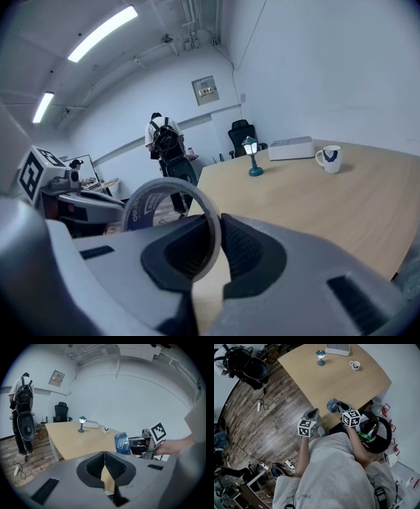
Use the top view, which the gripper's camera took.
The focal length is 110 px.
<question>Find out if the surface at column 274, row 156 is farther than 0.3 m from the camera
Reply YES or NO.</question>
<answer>YES</answer>
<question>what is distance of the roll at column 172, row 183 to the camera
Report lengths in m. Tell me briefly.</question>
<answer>About 0.11 m from the camera.</answer>
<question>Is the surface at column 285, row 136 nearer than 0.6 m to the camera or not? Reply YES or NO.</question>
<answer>NO</answer>
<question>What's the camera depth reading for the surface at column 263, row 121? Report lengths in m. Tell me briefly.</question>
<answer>Depth: 1.52 m.</answer>
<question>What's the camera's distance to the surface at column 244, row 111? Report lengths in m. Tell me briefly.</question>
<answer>2.02 m or so.</answer>
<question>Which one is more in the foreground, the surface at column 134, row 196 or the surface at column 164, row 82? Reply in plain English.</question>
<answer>The surface at column 134, row 196, by the look of it.</answer>
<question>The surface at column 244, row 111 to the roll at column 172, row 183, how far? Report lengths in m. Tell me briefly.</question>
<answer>2.34 m or so.</answer>
